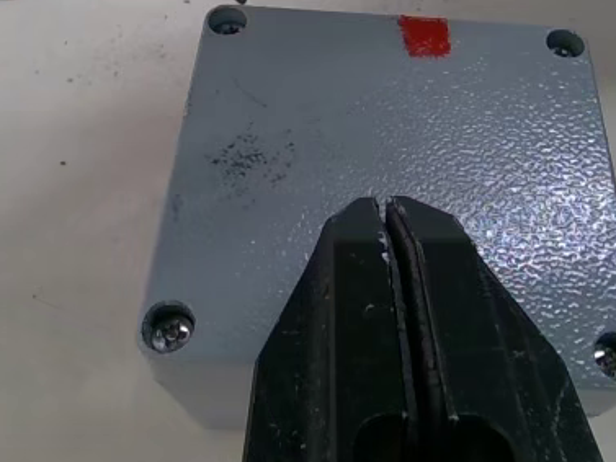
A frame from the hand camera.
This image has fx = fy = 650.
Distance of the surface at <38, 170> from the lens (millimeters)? 175 millimeters
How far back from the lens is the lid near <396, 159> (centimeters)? 11.1 centimeters
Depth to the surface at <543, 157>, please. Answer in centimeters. 11.2 centimeters
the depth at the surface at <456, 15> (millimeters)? 203 millimeters
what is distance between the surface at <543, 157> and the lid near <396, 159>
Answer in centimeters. 2.6 centimeters
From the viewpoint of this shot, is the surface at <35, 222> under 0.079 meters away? no
